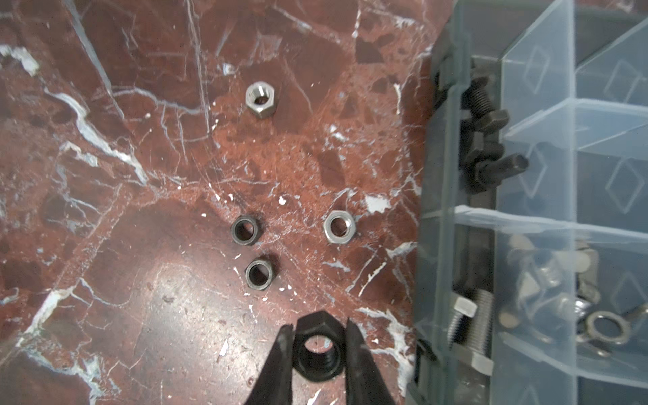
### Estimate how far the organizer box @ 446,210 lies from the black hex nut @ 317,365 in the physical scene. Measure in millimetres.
109 mm

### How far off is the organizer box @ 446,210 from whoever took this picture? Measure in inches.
5.5 in

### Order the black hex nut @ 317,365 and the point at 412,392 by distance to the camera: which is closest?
The black hex nut @ 317,365

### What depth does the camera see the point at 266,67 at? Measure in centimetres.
20.7 cm

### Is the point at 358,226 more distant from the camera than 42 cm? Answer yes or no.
No

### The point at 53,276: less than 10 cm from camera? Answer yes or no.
No

